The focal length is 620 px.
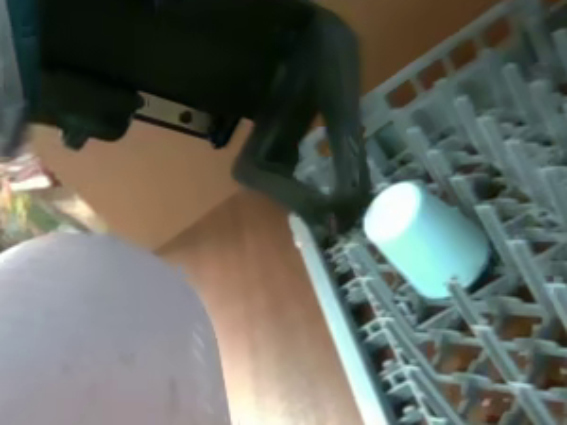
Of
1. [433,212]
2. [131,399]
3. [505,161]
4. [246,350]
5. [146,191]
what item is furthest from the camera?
[146,191]

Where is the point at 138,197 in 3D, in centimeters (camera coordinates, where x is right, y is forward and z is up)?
(-22.1, 92.3, 2.2)

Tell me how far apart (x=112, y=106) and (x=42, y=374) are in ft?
0.523

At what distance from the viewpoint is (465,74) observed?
71.1 centimetres

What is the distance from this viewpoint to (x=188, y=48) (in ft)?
0.683

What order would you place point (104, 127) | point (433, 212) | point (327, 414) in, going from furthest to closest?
point (327, 414) > point (433, 212) > point (104, 127)

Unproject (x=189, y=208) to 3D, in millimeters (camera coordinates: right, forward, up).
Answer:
(-147, 951, 5)

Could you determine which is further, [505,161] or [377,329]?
[505,161]

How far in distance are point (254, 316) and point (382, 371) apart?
0.214 metres

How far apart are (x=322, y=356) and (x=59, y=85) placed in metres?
0.460

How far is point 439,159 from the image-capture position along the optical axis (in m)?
0.678

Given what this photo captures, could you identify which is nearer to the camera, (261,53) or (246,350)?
(261,53)

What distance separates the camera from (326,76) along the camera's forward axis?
19.9 cm

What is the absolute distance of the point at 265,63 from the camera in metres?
0.217

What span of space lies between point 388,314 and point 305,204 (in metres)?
0.400

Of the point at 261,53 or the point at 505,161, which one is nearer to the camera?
the point at 261,53

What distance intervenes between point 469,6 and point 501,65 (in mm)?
197

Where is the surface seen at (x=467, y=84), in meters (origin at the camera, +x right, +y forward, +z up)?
(0.204, 0.715, 0.142)

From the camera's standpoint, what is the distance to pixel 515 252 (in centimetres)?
47.0

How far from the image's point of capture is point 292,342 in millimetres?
645

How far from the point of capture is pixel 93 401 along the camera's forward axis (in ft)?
0.206

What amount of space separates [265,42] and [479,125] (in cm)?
50.4

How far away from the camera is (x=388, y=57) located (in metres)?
0.882
